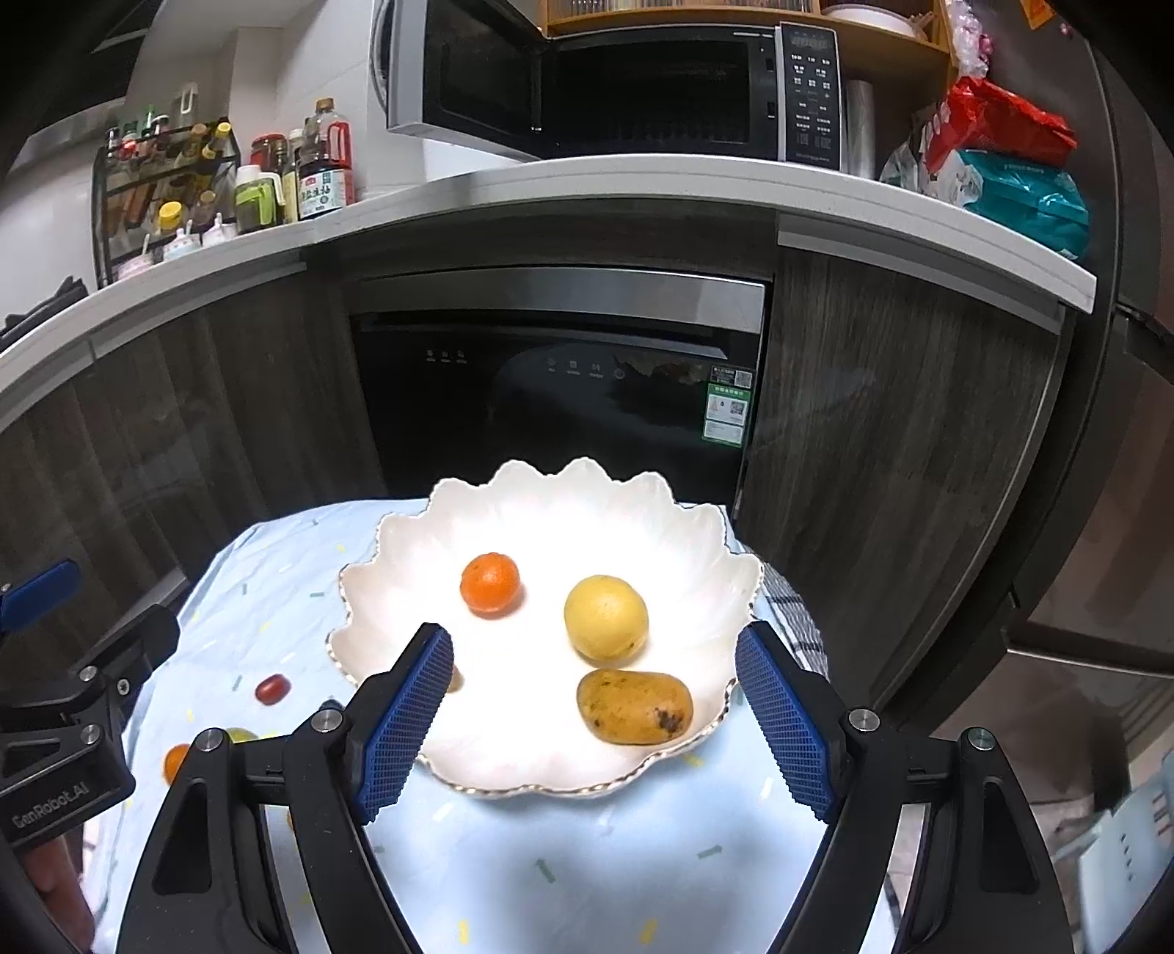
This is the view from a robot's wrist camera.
Prompt: Find the true width of the yellow-green fruit at <605, 614>.
1. 5cm
2. 11cm
Response: 1

Prompt: Which lies at the greater depth: the orange at <491, 581> or the white scalloped bowl?
1. the orange
2. the white scalloped bowl
Response: 1

Prompt: distance camera the yellow-green fruit at <605, 614>
1. 15cm
2. 27cm
Response: 2

